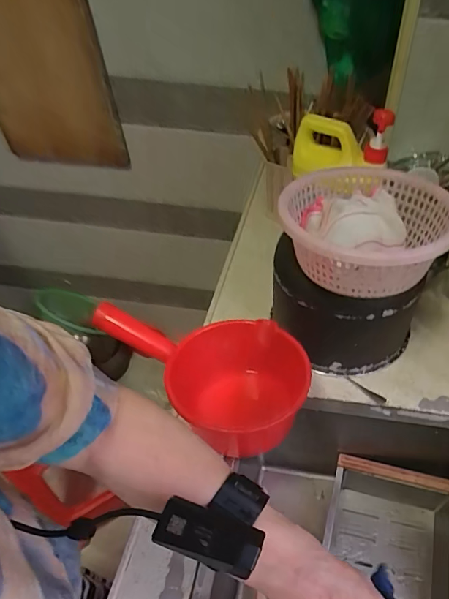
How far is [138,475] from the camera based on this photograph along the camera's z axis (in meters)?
0.294

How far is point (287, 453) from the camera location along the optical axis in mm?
655

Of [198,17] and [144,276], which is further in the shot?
[144,276]

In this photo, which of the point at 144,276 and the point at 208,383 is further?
the point at 144,276

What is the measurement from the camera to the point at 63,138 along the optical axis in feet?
4.347

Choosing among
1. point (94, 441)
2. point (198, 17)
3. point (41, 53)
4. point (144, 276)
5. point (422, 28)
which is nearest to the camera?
point (94, 441)

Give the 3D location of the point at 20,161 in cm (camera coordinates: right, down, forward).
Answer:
(-54.3, -33.2, 142.5)

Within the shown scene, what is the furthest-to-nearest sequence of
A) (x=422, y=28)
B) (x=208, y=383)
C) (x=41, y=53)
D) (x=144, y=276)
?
(x=144, y=276), (x=41, y=53), (x=422, y=28), (x=208, y=383)

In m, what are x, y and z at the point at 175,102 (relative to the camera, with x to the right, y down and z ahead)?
(-0.088, -0.396, 1.126)

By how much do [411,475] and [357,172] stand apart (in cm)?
44.1

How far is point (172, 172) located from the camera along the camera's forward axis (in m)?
1.284

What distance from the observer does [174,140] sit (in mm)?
1203

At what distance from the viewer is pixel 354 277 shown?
48.2 cm

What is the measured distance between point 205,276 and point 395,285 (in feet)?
3.414

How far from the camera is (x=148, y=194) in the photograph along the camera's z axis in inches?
53.72

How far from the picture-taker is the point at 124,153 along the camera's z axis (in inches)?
50.55

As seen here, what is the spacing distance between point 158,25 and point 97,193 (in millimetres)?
455

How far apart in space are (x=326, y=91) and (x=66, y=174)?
2.595ft

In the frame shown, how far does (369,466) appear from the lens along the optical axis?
60.6cm

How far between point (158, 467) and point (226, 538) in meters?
0.080

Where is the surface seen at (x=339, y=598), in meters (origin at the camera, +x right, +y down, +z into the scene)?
(0.084, 0.218, 0.253)

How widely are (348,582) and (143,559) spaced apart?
0.266 meters
